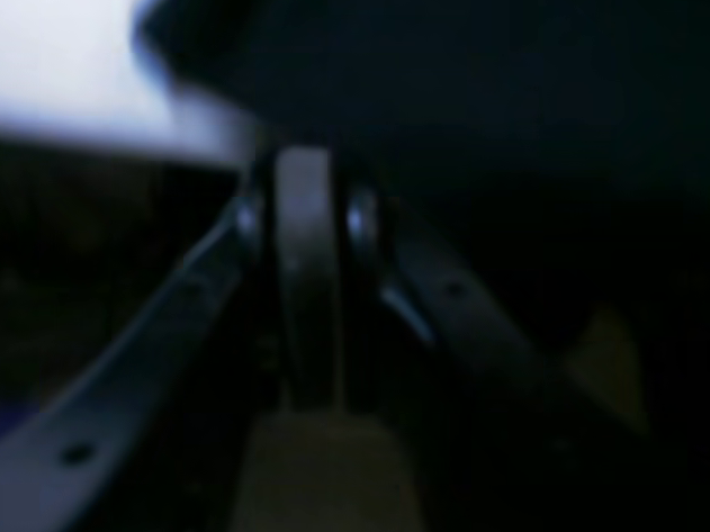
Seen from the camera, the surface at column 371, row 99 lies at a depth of 17.5cm.
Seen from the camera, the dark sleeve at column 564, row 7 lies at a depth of 18.1cm.
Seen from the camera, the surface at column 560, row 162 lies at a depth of 18.2cm.
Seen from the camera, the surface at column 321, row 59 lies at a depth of 17.4cm.
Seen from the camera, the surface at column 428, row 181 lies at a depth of 17.8cm.
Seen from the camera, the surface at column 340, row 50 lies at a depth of 17.4cm.
